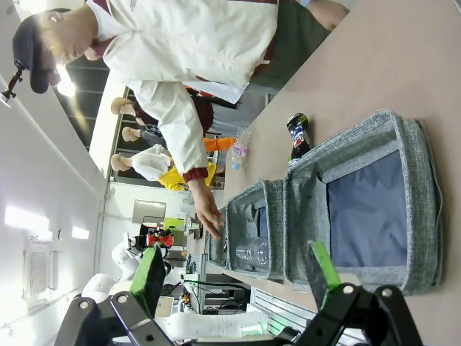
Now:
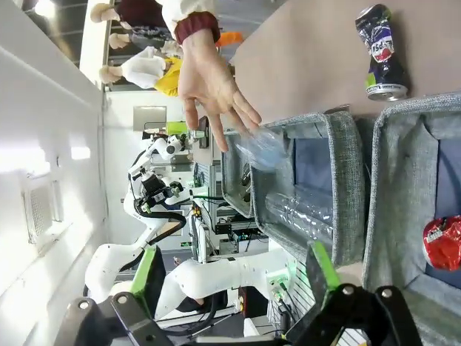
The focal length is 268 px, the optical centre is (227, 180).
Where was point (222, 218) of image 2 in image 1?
[210, 307]
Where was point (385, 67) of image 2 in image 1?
[298, 150]
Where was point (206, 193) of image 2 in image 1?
[196, 279]
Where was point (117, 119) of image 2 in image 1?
[117, 209]
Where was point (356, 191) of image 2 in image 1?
[283, 223]
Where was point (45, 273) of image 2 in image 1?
[32, 331]
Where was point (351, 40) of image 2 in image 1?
[290, 138]
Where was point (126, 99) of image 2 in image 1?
[129, 192]
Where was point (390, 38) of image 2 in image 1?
[301, 132]
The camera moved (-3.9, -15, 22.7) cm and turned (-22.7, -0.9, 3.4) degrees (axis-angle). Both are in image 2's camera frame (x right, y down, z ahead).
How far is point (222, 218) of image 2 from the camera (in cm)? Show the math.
Match in image 1: (210, 307)
Lens distortion: too large to triangulate
Depth by eye ≈ 243.5 cm
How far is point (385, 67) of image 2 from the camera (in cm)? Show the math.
Match in image 1: (298, 150)
Lens distortion: too large to triangulate
Depth by eye ≈ 26.4 cm
